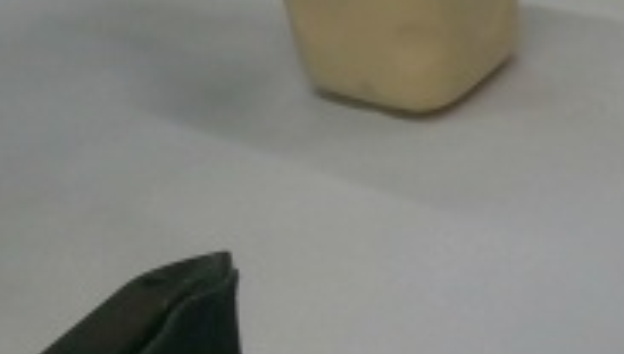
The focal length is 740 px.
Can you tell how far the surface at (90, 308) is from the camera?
The camera is 256 mm from the surface at (90, 308).

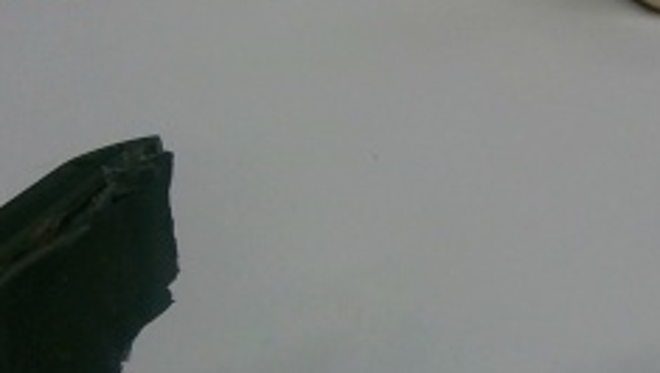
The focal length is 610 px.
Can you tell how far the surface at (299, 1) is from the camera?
The camera is 373 mm from the surface at (299, 1).

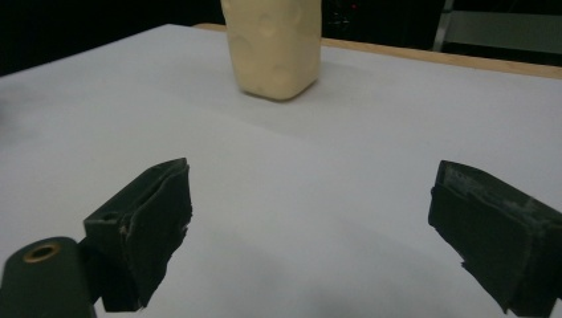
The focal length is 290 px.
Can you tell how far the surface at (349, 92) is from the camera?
The camera is 324 mm from the surface at (349, 92).

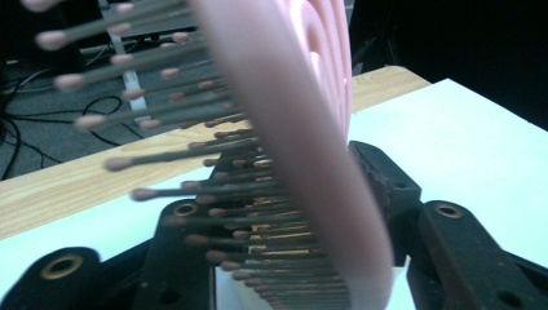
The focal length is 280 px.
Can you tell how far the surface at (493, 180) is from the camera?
The camera is 300 mm from the surface at (493, 180).

